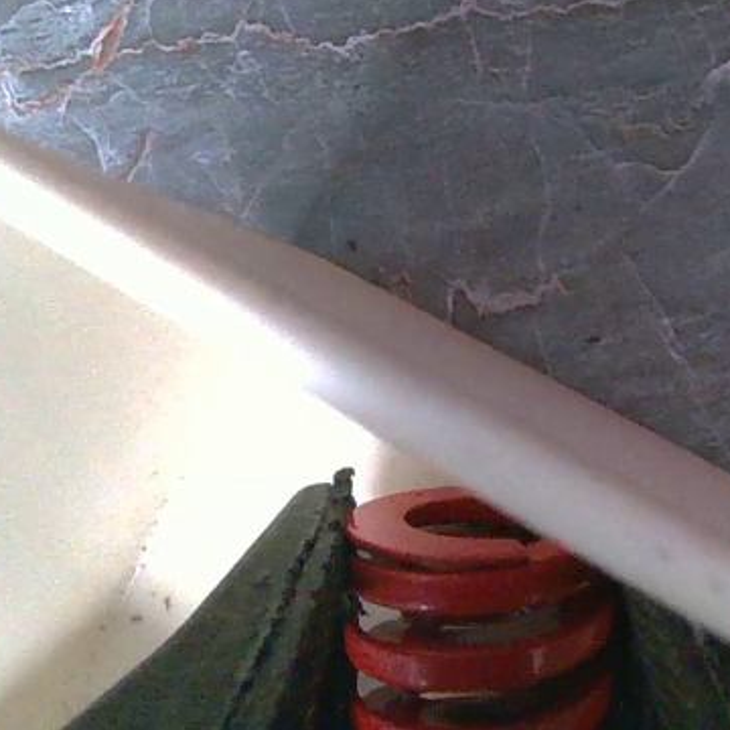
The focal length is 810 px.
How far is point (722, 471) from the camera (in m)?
0.102
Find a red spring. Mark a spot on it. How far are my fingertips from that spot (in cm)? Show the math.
Where the fingertips would meet: at (447, 537), depth: about 9.6 cm
Red spring: at (489, 637), depth: about 7.6 cm
Ahead = object depth - fingertip depth = 7.6 - 9.6 = -2.0 cm
Right of the fingertips: about 0.4 cm
Down from the fingertips: about 0.3 cm
Straight-line distance = sqrt(ahead^2 + right^2 + down^2) = sqrt((-2.0)^2 + 0.4^2 + 0.3^2) = 2.1 cm
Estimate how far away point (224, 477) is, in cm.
12.0
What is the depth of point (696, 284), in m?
0.105
